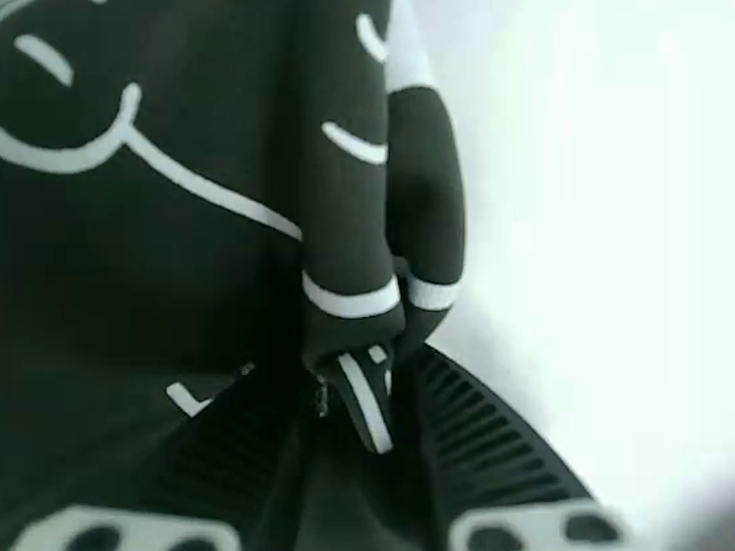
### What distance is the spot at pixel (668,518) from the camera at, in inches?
~5.6 in

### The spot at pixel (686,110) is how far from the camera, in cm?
~9.7 cm

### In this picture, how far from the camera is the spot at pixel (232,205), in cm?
~11.3 cm

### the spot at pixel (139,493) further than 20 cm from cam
No

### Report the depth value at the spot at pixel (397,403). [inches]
~4.6 in

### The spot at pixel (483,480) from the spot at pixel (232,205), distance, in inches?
~2.6 in

